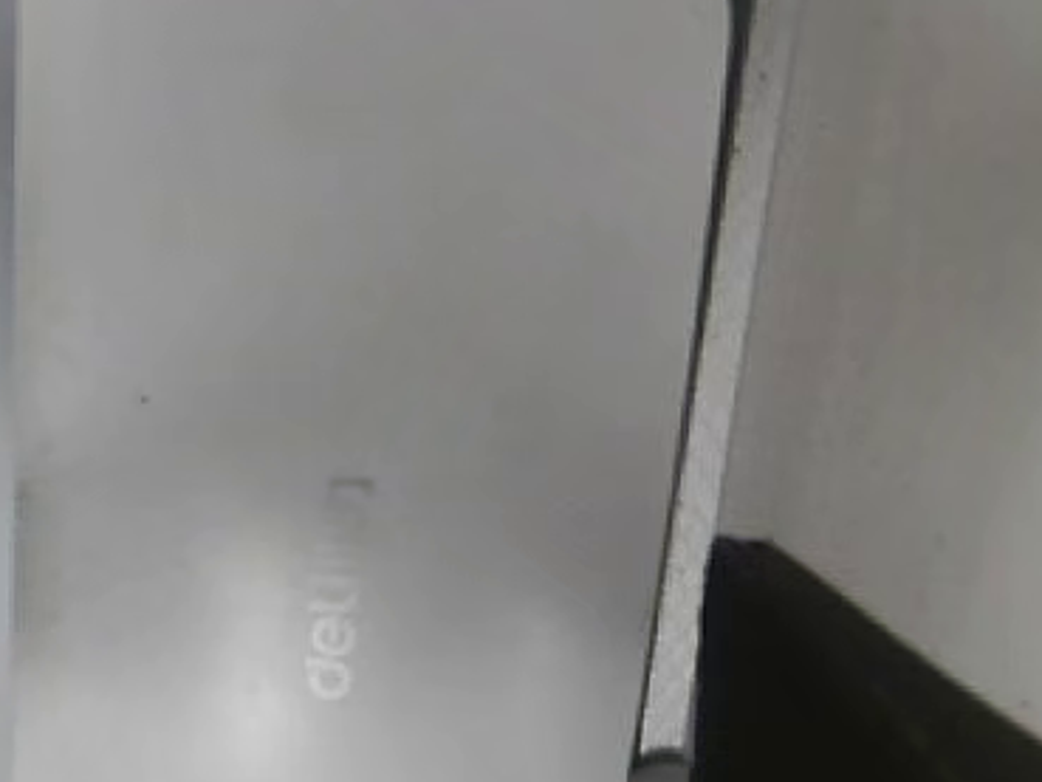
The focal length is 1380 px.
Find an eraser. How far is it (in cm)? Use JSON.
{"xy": [365, 295], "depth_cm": 12.4}
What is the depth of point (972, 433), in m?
0.17
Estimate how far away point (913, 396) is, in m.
0.17
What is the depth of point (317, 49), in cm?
11.9
